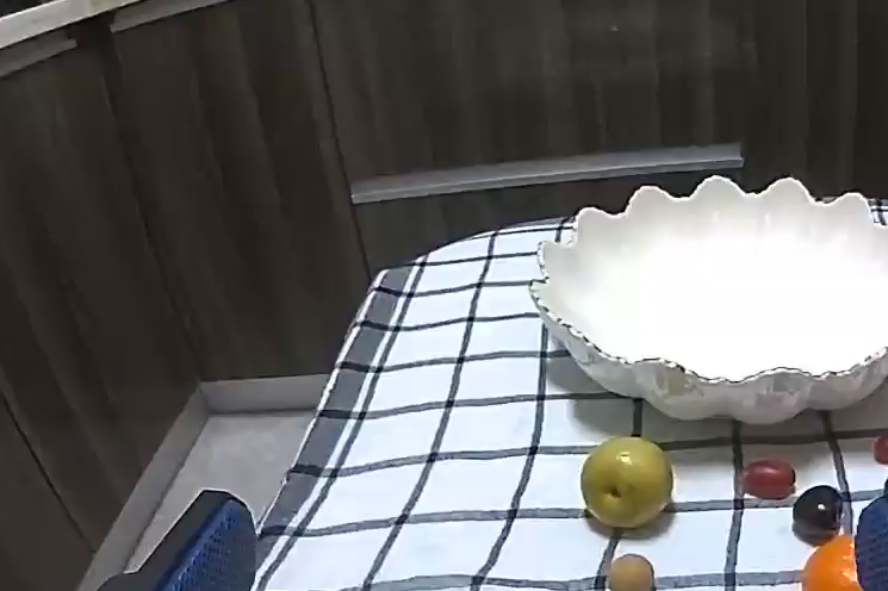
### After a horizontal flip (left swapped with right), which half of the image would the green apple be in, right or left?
left

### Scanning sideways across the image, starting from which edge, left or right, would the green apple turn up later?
left

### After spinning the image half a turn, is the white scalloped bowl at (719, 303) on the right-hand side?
no

